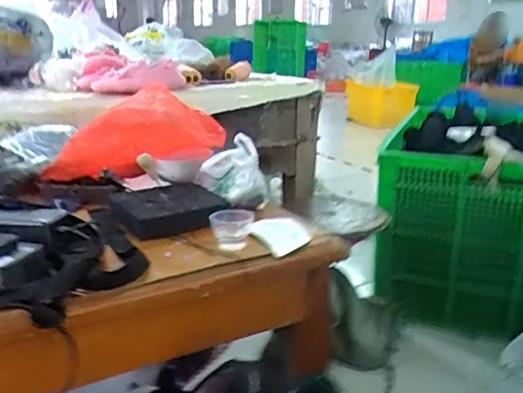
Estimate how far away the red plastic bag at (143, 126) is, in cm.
93.1
